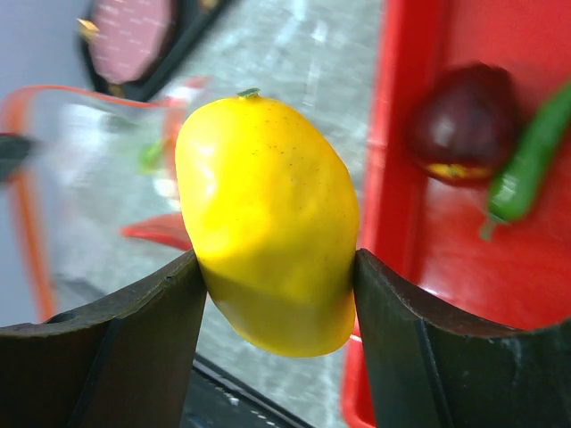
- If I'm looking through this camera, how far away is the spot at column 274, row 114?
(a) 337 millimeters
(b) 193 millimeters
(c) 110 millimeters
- c
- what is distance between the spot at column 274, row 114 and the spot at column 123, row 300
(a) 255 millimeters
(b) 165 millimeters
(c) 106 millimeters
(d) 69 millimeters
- d
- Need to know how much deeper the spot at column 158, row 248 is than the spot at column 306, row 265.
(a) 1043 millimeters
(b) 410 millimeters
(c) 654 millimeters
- b
